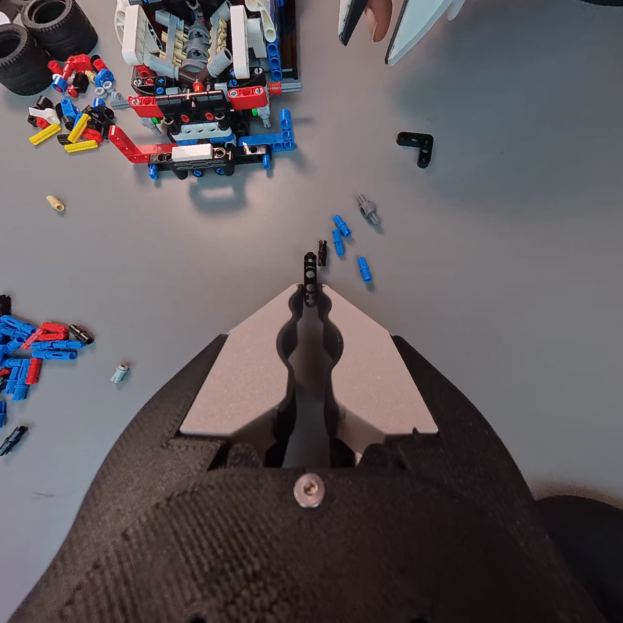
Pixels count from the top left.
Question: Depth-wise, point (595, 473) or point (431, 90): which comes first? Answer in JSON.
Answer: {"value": "point (595, 473)"}

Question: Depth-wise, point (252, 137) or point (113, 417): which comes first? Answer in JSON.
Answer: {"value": "point (113, 417)"}

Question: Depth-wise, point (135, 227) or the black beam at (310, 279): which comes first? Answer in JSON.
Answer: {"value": "black beam at (310, 279)"}

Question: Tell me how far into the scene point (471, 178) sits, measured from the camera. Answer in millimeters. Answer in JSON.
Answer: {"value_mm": 170}

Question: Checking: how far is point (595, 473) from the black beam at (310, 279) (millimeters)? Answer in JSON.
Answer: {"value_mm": 174}

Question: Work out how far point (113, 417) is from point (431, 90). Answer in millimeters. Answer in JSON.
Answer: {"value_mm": 301}

